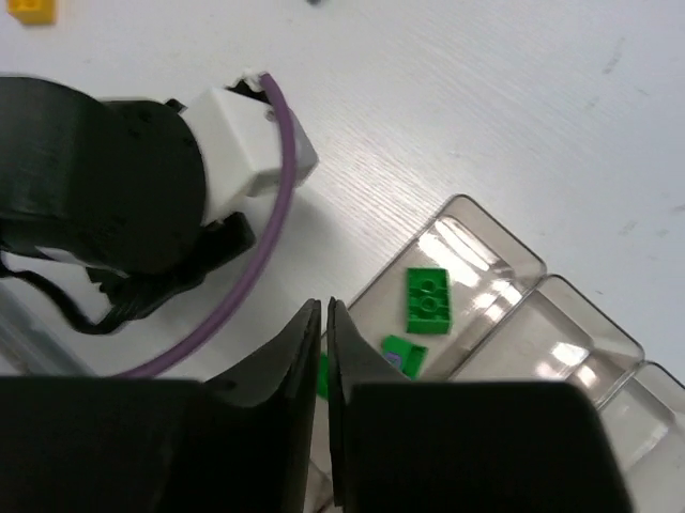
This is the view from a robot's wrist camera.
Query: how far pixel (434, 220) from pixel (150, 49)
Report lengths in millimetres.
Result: 294 millimeters
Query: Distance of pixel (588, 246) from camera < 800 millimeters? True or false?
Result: true
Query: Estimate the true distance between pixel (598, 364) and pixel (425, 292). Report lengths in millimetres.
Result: 145 millimeters
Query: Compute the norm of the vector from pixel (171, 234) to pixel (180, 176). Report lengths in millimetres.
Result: 20 millimeters
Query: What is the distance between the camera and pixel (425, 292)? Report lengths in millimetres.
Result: 314 millimeters
